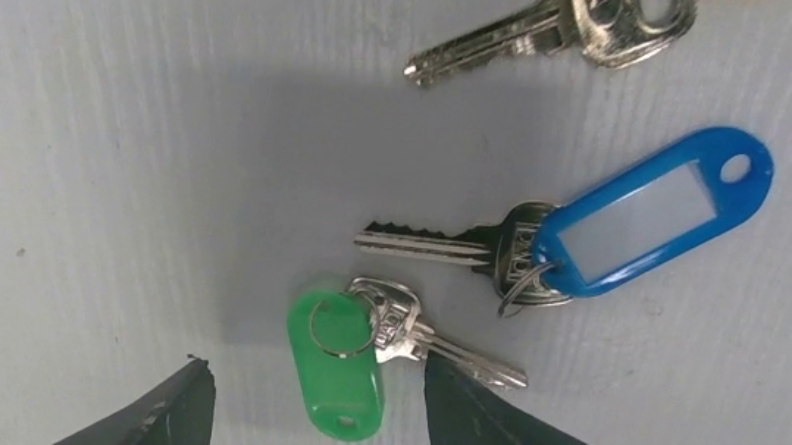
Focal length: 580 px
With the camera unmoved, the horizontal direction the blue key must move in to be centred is left.
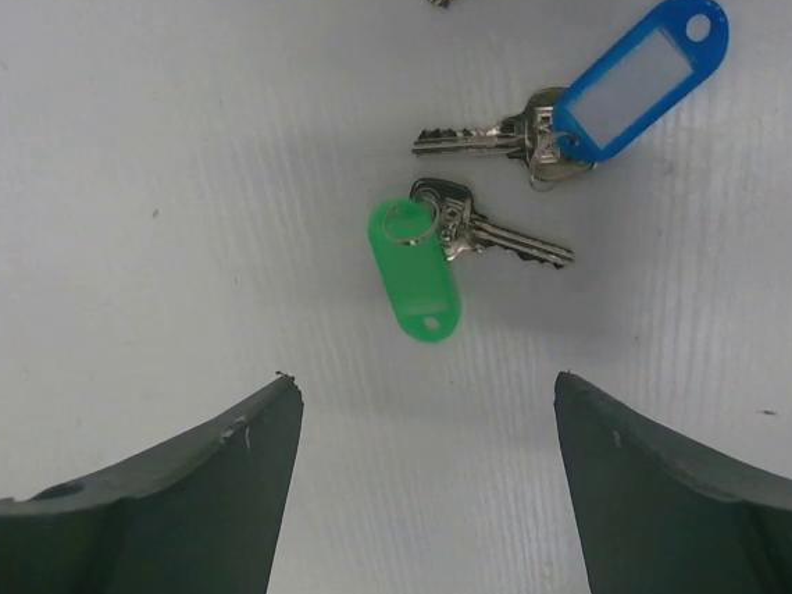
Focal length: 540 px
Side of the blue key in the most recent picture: right.
